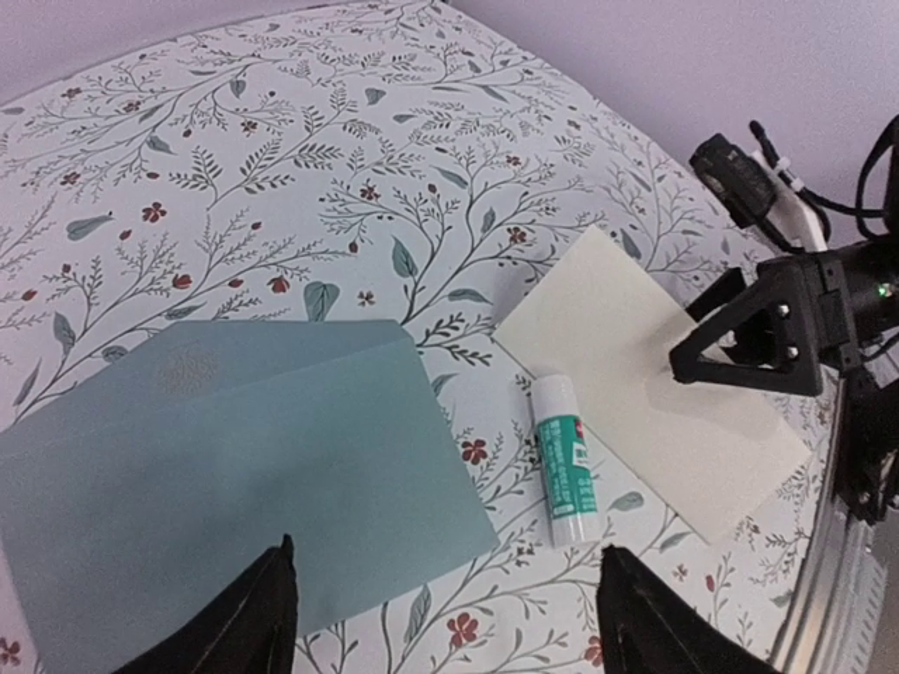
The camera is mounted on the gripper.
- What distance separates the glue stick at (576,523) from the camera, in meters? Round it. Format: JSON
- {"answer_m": 0.21}
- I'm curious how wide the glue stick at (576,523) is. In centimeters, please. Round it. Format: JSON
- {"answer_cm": 2}
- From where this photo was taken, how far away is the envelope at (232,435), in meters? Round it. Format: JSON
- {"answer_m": 0.19}
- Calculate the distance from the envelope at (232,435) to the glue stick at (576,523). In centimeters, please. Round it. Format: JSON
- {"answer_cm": 16}
